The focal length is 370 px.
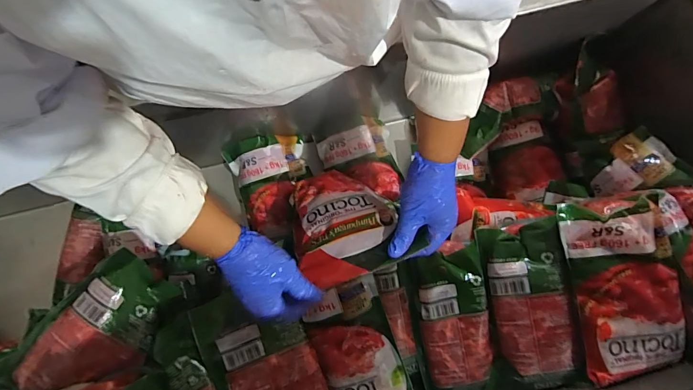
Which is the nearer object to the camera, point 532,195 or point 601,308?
point 601,308

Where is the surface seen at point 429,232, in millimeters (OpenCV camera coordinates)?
(98, 44, 437)

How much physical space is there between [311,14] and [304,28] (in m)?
0.023

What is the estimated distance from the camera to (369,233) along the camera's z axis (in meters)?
0.456

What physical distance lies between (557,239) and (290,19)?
399mm

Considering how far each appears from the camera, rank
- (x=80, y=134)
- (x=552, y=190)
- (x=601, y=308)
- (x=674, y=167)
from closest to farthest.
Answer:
(x=80, y=134)
(x=601, y=308)
(x=674, y=167)
(x=552, y=190)

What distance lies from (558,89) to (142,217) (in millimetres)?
603

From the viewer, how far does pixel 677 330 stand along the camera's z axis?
0.417 meters

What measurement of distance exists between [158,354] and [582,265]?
0.519 m

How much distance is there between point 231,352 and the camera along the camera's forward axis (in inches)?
17.96

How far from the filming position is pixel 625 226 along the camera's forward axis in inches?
16.22

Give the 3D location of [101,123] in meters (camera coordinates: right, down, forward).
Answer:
(-0.186, -0.054, 0.292)

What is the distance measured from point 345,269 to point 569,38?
0.480 metres

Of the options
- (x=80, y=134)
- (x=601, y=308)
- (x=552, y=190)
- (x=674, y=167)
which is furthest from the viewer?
(x=552, y=190)

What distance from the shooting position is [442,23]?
30.9 centimetres

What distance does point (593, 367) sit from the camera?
1.394 feet

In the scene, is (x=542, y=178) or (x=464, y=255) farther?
(x=542, y=178)

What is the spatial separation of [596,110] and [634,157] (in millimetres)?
109

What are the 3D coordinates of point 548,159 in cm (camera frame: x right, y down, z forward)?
(32.5, -5.7, 59.8)

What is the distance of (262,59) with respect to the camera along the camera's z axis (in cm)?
28.4

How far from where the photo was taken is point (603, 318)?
42.6 cm

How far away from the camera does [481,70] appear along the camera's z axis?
1.113 feet

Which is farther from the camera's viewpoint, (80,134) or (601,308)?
(601,308)
